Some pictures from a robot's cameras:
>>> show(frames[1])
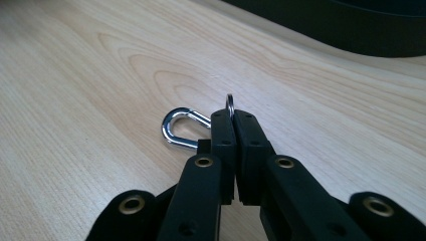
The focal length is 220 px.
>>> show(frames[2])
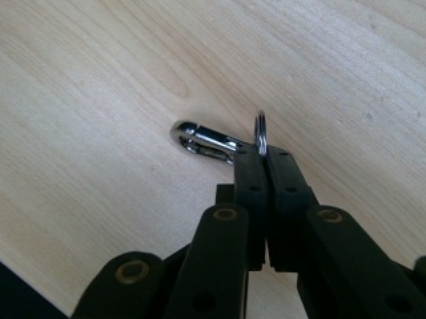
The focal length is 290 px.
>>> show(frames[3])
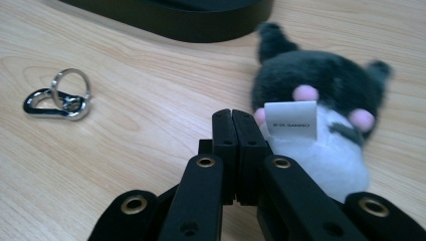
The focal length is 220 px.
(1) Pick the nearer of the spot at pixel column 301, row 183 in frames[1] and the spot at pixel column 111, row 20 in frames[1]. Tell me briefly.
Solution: The nearer one is the spot at pixel column 301, row 183 in frames[1].
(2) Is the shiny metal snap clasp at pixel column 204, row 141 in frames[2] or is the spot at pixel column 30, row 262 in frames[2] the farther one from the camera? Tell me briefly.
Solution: That would be the spot at pixel column 30, row 262 in frames[2].
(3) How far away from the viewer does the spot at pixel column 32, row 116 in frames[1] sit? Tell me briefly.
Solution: The depth is 15.0 centimeters.
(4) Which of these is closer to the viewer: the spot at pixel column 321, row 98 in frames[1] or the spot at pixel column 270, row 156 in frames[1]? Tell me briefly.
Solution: The spot at pixel column 270, row 156 in frames[1] sits closer.
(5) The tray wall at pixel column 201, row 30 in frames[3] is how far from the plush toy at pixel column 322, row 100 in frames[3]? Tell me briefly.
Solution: About 12.2 centimeters.
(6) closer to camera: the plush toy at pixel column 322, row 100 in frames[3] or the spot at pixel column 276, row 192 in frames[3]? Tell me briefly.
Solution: The spot at pixel column 276, row 192 in frames[3] is closer.
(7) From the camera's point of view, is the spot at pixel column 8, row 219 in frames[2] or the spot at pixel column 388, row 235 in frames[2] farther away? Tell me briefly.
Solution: The spot at pixel column 8, row 219 in frames[2], it's more distant.
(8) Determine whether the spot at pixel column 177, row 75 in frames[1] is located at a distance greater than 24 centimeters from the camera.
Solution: no
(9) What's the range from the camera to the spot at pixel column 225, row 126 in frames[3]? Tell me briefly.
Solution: 9.1 centimeters from the camera.
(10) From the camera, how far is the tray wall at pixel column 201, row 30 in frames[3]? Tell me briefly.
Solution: I'd estimate 19.2 centimeters.
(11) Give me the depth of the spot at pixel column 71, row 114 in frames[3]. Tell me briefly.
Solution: It's roughly 14.8 centimeters from the lens.
